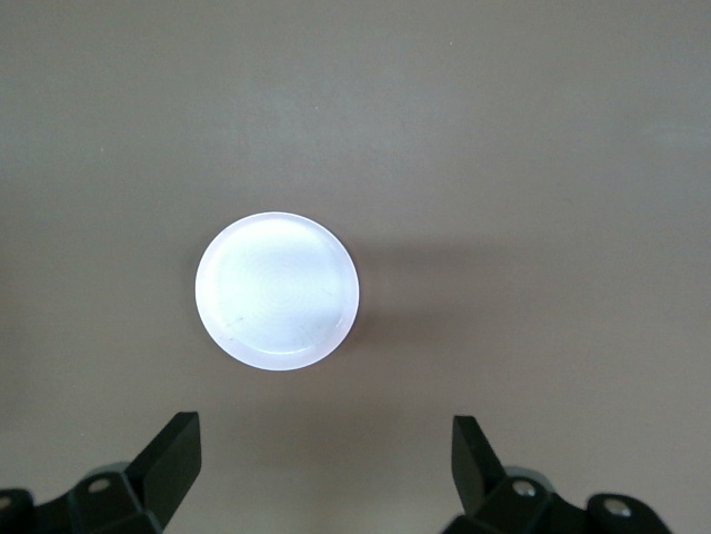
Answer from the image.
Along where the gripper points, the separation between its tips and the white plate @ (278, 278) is 0.34 m.
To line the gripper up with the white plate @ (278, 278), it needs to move 0.08 m left.
